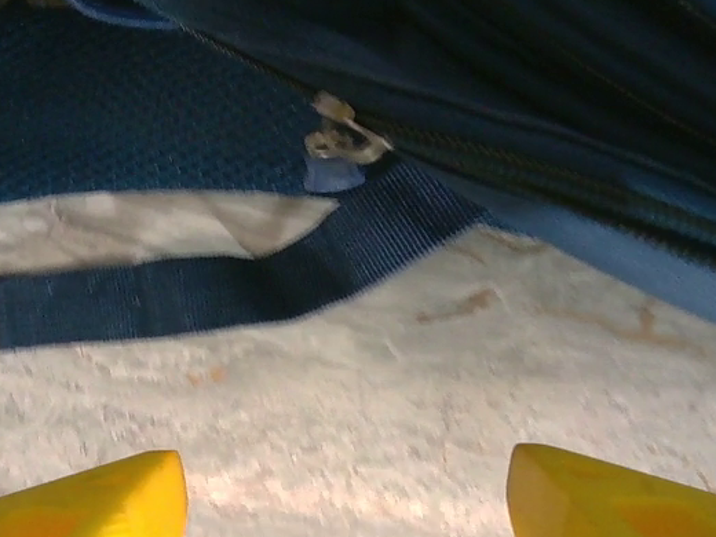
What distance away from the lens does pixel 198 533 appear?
0.169m

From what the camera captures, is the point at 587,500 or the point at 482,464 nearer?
the point at 587,500

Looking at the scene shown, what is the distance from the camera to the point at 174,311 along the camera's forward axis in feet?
0.553

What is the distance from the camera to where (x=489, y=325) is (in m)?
0.158

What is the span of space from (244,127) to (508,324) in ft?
0.319

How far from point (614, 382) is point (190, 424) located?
0.421 feet

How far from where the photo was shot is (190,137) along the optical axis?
16.2 centimetres

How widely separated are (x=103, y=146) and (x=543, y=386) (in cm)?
15.2

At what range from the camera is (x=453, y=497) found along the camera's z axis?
0.522 feet

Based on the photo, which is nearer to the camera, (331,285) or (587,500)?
(587,500)

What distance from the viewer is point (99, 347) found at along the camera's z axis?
17.2 centimetres

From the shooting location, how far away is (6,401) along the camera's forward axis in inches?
6.94

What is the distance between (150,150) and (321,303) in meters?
0.071

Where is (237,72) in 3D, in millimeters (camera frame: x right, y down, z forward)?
(-36, -58, 159)

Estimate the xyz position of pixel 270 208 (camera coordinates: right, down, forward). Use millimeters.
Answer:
(-27, -18, 165)

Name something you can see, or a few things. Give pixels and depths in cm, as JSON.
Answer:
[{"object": "loose strap", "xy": [148, 302], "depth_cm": 16.9}]

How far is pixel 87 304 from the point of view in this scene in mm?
171
